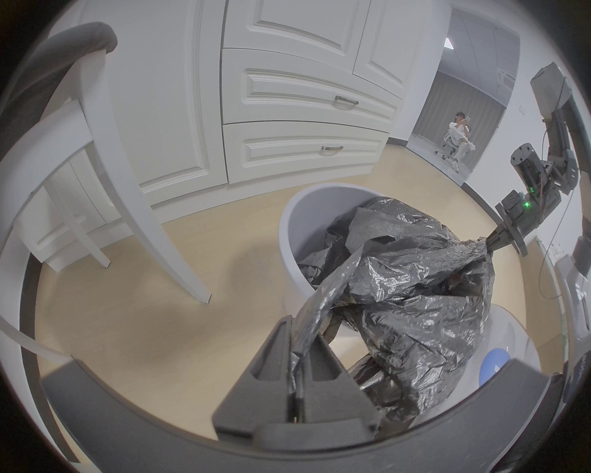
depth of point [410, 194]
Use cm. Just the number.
81.7
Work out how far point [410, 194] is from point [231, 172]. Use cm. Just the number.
96.7
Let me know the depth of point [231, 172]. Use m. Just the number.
0.438
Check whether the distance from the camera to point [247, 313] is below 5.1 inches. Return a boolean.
False
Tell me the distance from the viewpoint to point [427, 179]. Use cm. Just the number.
110.5
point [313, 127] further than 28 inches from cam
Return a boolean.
False
